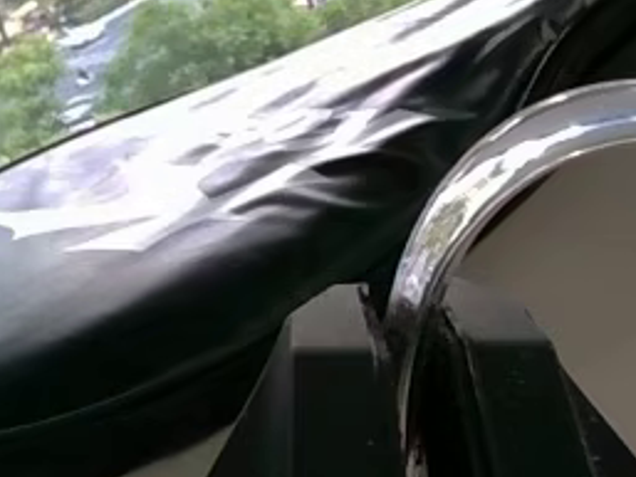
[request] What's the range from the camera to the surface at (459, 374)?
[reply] 75 millimetres
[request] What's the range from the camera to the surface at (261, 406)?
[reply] 75 millimetres
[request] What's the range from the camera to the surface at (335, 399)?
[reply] 72 millimetres
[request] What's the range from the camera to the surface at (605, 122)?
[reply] 89 millimetres
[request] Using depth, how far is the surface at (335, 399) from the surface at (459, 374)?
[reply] 10 millimetres
